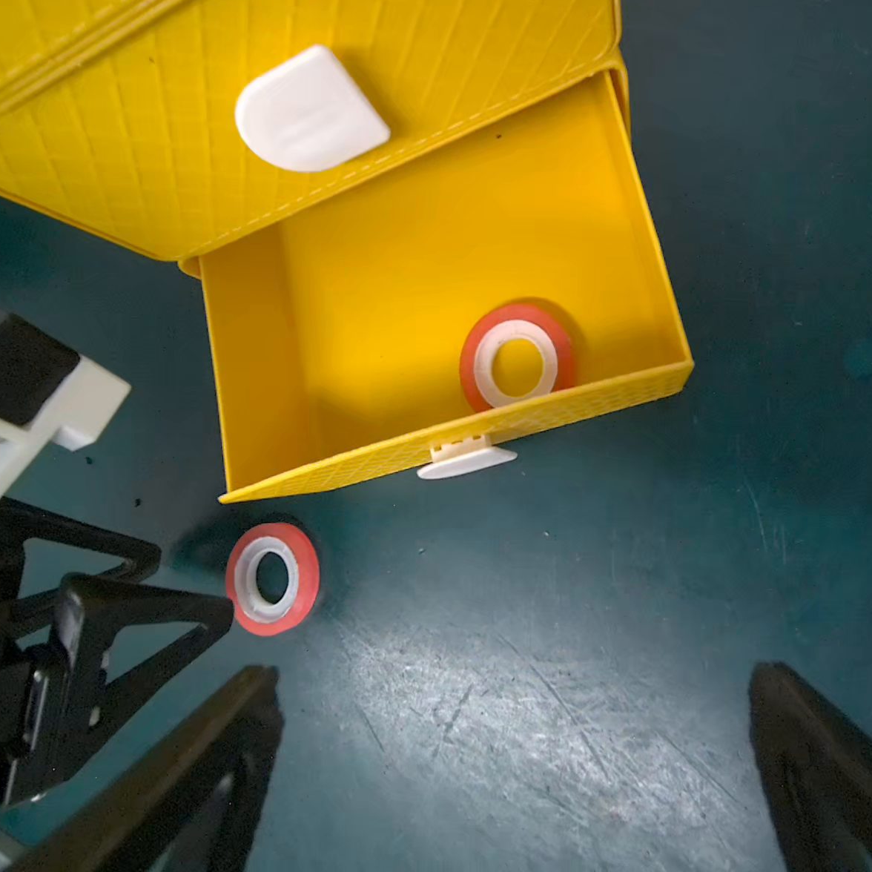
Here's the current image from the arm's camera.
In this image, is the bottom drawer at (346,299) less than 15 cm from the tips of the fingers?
No

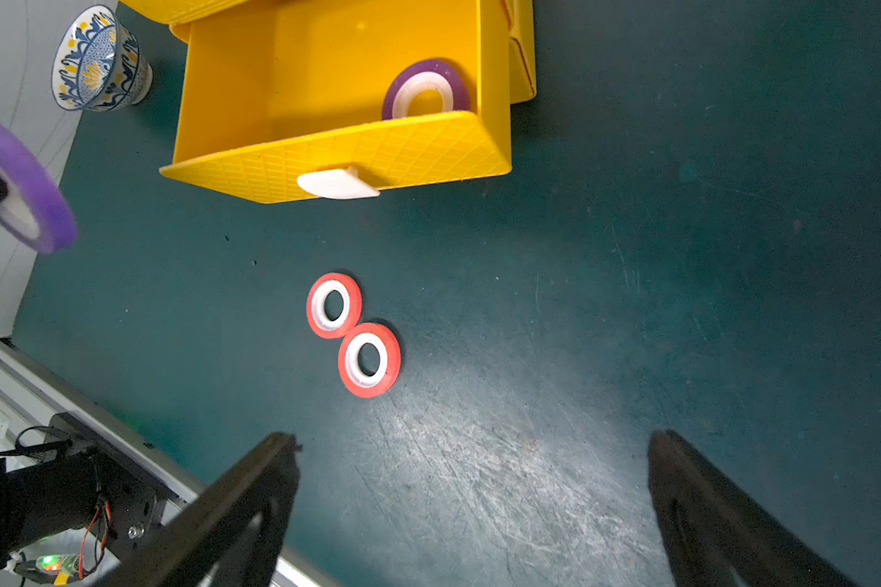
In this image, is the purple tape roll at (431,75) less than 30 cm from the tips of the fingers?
Yes

